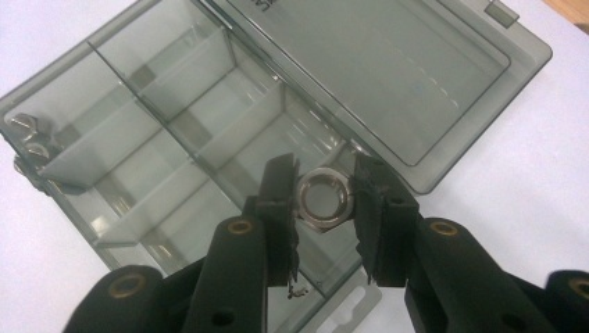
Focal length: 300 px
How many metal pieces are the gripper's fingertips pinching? The fingertips are pinching one metal piece.
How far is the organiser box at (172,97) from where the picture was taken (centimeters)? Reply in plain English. The depth of the organiser box at (172,97) is 18.7 centimeters.
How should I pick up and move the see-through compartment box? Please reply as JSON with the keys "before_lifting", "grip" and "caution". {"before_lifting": "Close the open lid so loose pieces can't fall out", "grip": "Hold the sides of the box and keep it level", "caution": "Avoid lifting it by the lid, which could strain the hinge"}
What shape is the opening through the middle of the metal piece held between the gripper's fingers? The opening is round.
